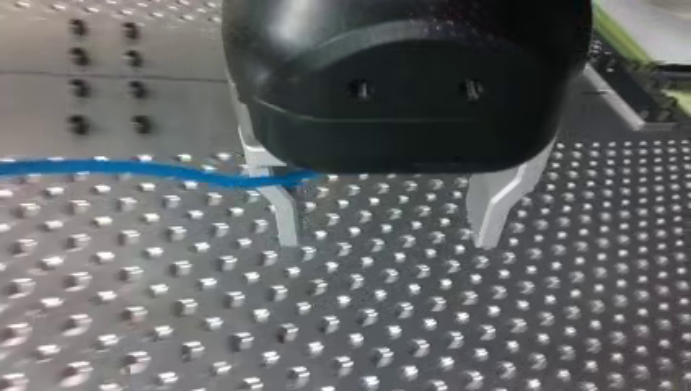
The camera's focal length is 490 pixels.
- Taking 20 inches as the threshold, is the surface at (258, 224) beyond it from the camera?
A: Yes
B: No
- B
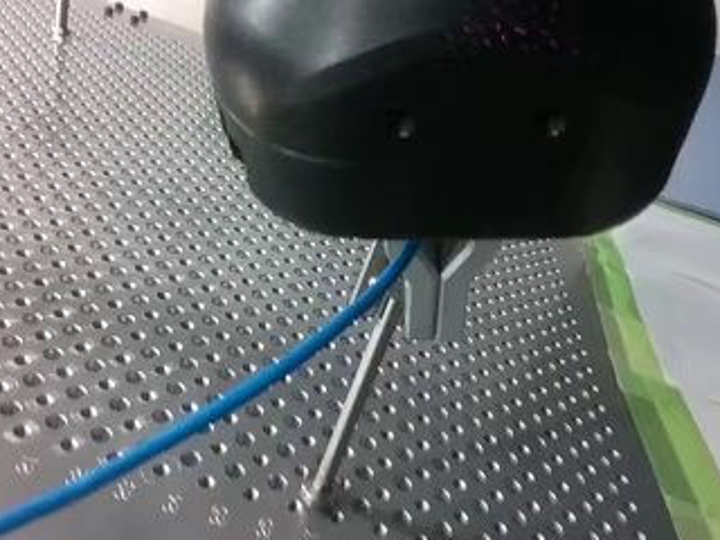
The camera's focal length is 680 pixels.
- Taking 9 inches as the threshold, is the surface at (426, 460) beyond it from the camera?
A: No
B: Yes
- B
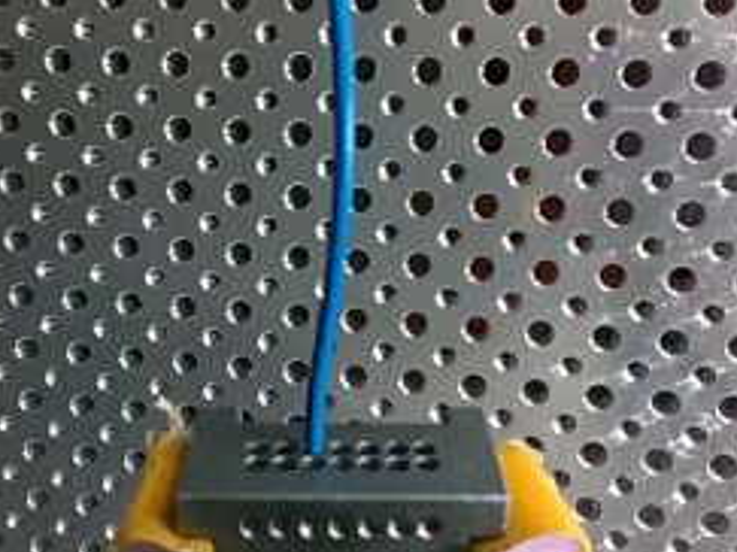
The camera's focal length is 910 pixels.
- Taking 7 inches as the threshold, is the surface at (426, 168) beyond it from the camera?
A: Yes
B: No
- A
